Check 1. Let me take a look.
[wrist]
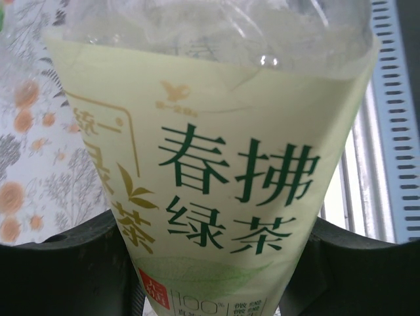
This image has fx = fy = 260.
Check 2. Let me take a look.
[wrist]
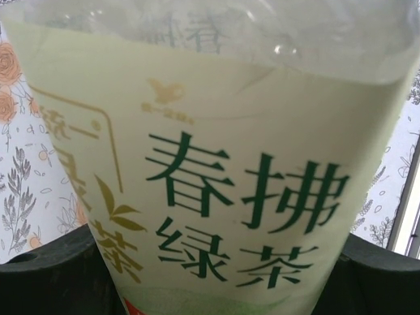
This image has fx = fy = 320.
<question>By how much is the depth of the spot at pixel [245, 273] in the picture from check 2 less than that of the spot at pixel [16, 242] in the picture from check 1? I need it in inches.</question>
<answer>10.6</answer>
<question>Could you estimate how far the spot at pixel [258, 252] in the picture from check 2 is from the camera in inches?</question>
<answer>2.3</answer>
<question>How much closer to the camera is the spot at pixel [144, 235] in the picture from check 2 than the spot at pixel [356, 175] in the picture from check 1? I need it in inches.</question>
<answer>9.0</answer>
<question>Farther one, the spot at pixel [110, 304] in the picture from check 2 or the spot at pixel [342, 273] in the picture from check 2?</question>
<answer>spot at pixel [110, 304] in the picture from check 2</answer>
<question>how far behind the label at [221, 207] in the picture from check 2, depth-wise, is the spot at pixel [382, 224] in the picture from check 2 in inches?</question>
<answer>7.9</answer>
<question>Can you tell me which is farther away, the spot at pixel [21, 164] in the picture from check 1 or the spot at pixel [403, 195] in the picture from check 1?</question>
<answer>spot at pixel [21, 164] in the picture from check 1</answer>
